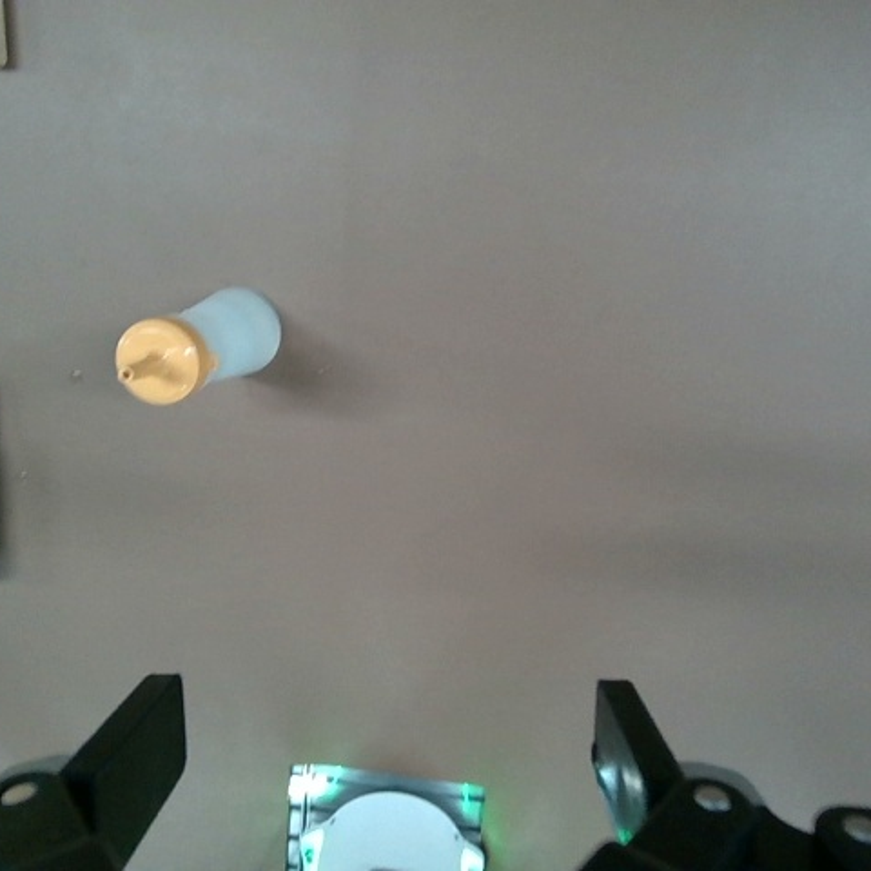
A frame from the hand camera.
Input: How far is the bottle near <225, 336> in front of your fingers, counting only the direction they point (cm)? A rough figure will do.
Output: 33
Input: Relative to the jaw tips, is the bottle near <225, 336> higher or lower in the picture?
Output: higher
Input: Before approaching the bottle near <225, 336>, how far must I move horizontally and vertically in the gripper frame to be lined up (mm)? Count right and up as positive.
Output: (-134, 92)
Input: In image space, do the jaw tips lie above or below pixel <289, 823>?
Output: above
